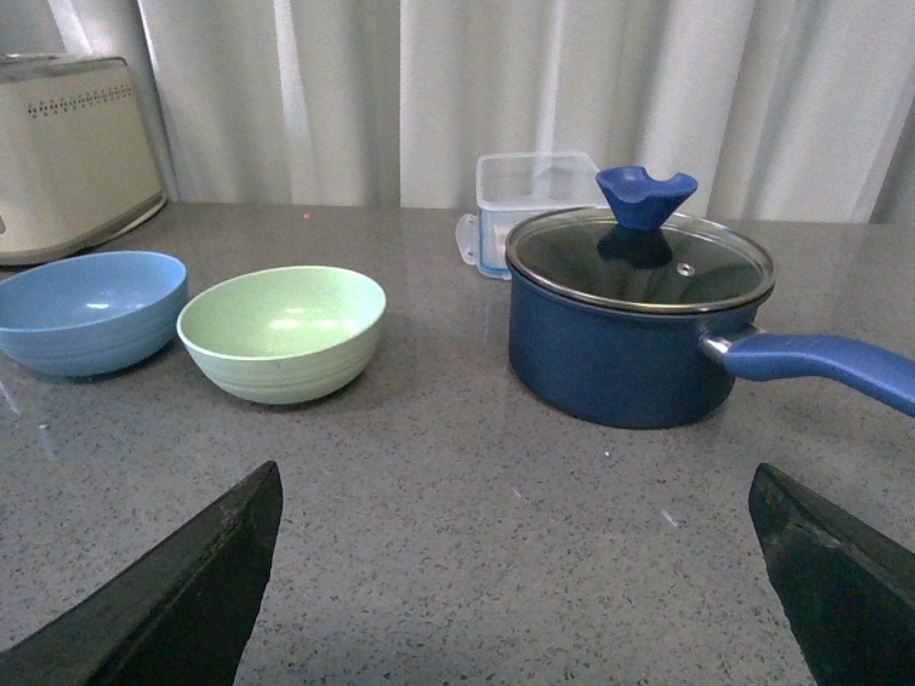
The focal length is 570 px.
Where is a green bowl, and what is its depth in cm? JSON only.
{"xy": [280, 336], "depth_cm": 43.0}
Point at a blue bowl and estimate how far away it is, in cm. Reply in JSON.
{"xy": [109, 320], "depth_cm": 36.1}
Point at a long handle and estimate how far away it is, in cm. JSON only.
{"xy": [754, 356], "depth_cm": 28.5}
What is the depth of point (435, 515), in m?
0.293
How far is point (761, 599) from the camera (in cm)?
25.0
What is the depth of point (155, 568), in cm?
7.2
